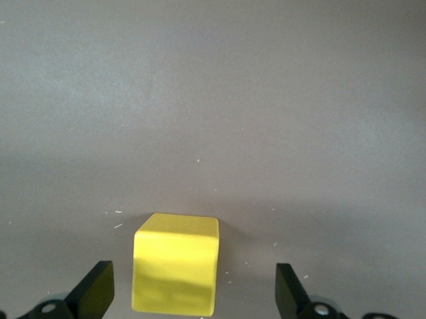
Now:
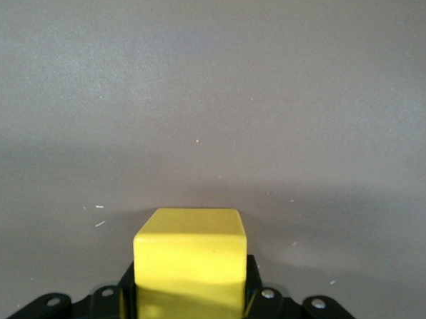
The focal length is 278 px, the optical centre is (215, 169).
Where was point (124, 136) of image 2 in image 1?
[140, 156]
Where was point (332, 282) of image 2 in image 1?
[305, 277]
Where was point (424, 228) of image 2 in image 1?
[379, 233]
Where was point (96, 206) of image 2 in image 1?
[116, 211]
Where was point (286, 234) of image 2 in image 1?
[269, 236]
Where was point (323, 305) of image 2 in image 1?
on the gripper
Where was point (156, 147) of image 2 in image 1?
[165, 165]
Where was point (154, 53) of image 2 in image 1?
[165, 91]
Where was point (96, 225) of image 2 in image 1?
[114, 227]
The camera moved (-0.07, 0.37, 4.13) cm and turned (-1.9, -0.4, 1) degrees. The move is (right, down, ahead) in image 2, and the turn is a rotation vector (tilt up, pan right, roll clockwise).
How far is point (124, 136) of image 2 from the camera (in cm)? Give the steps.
Match in image 1: (140, 156)
Lens distortion: small
Without the rotation = (140, 156) rotated by (1.9, 0.4, -1) degrees = (142, 148)
Disparity in x = 142 - 124 = 18 px
Pixels from centre = 142 - 215 = -73 px
Depth = (focal length × move right - pixels from centre × move ahead) / disparity = (278 × (-0.07) - (-73) × 4.13) / 18 = (-19.46 - (-301.49)) / 18 = 282.03 / 18 = 15.7 cm
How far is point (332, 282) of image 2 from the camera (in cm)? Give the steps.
Match in image 1: (305, 277)
Lens distortion: small
Without the rotation = (305, 277) rotated by (1.9, 0.4, -1) degrees = (308, 265)
Disparity in x = 308 - 332 = -24 px
Pixels from centre = 308 - 215 = 93 px
Depth = (focal length × move right - pixels from centre × move ahead) / disparity = (278 × (-0.07) - 93 × 4.13) / (-24) = (-19.46 - 384.09) / (-24) = -403.55 / (-24) = 16.8 cm
